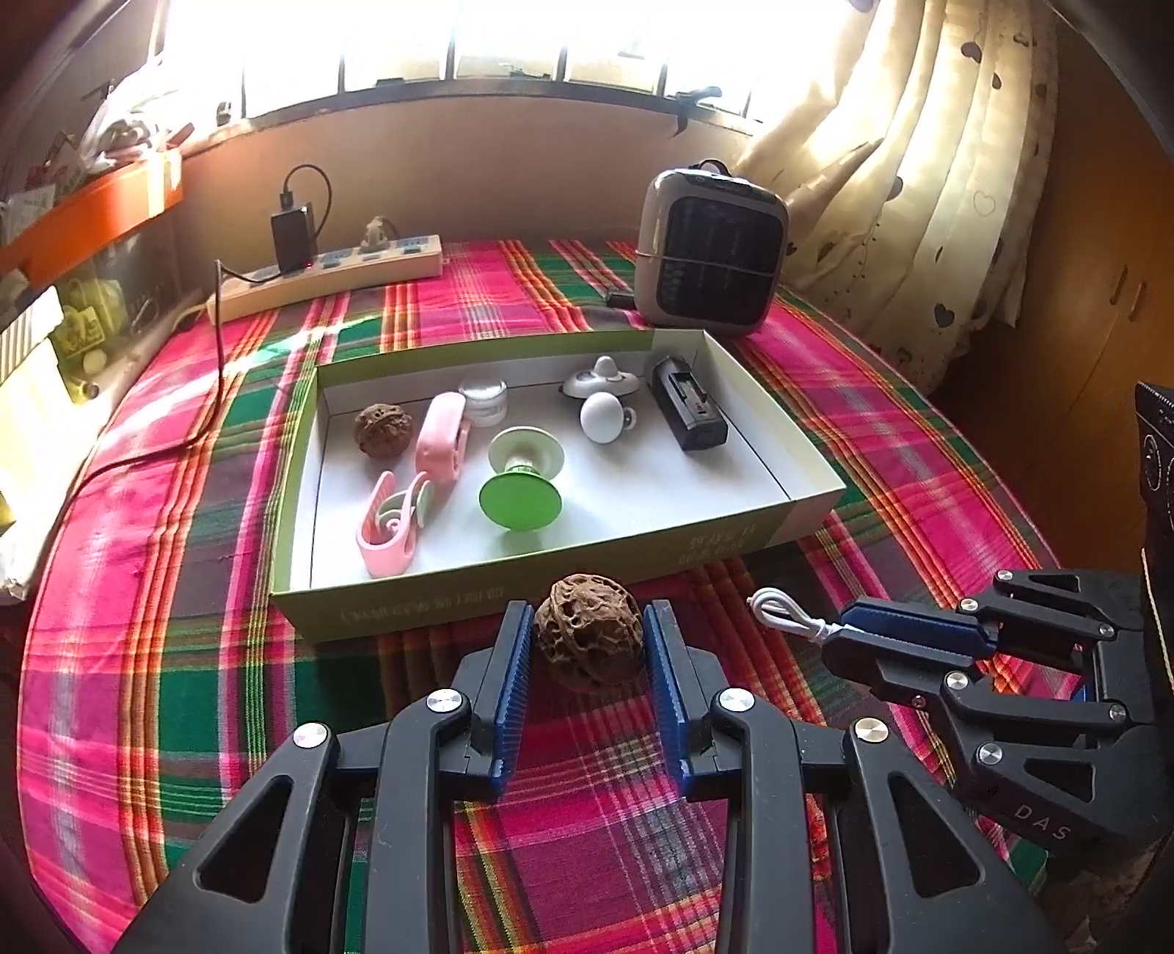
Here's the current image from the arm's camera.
camera-relative depth of the wrinkled brown walnut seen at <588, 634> versus the green suction cup: closer or farther? Answer: closer
would the green-rimmed box seen at <646, 508> travel farther from the camera or closer to it on its way to the wrinkled brown walnut? Answer: closer
is the wrinkled brown walnut more than 1.8 inches across
Return a boolean. Answer: false
